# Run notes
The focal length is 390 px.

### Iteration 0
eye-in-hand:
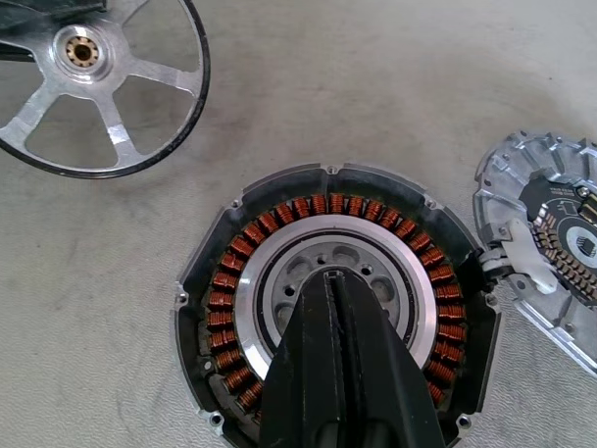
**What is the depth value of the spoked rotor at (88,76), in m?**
0.128 m

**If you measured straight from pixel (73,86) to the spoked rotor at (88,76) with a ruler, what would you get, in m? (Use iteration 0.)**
0.006 m

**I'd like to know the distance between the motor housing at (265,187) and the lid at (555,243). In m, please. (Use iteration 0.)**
0.098 m


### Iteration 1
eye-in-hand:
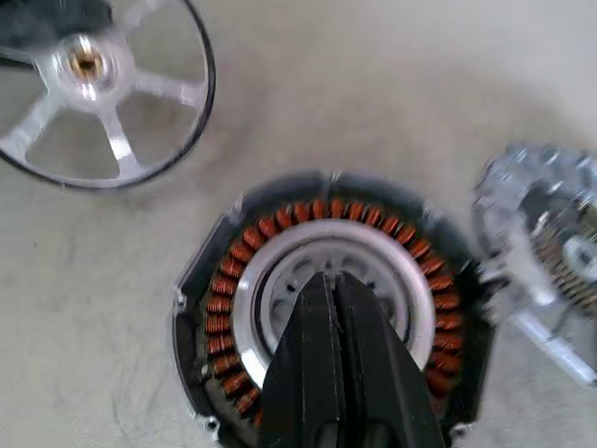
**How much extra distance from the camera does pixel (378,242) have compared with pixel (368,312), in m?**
0.033 m

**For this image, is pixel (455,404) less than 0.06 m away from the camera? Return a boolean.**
false

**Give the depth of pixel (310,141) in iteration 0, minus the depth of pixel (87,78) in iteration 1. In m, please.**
0.055 m

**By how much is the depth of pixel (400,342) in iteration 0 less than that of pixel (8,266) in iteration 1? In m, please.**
0.078 m

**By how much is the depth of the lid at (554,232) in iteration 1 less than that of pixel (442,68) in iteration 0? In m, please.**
0.063 m

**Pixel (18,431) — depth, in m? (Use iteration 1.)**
0.121 m

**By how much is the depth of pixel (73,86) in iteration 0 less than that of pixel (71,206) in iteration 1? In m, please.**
0.034 m

